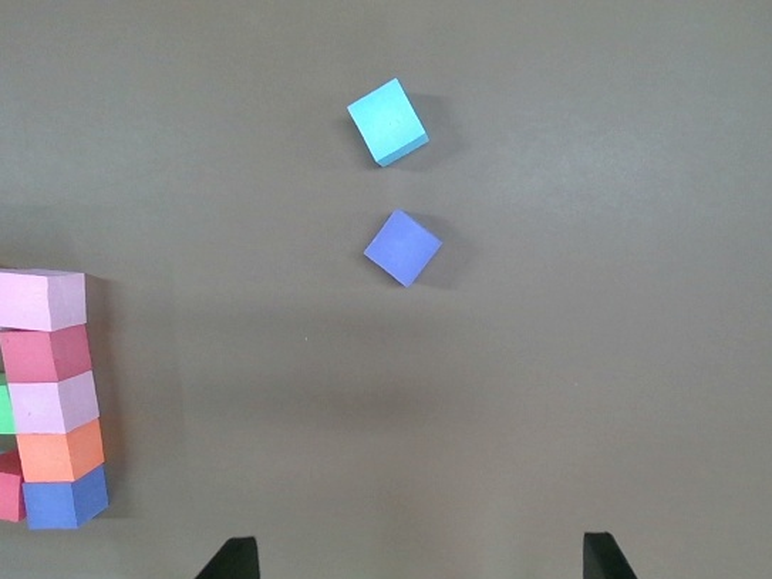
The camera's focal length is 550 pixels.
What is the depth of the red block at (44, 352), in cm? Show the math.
Physical size: about 5.7 cm
Edge pixels: (43, 332), (47, 381)
Size in pixels = sqrt((47 - 43)^2 + (381 - 332)^2) = 49 px
Depth = focal length * physical size / size in pixels = 550 * 5.7 / 49 = 64.0 cm
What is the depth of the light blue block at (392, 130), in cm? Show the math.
Physical size: about 6.6 cm
Edge pixels: (372, 93), (404, 153)
Size in pixels = sqrt((404 - 372)^2 + (153 - 93)^2) = 68 px
Depth = focal length * physical size / size in pixels = 550 * 6.6 / 68 = 53.4 cm
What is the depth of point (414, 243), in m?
0.58
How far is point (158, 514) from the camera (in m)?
0.72
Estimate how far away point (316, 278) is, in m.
0.65
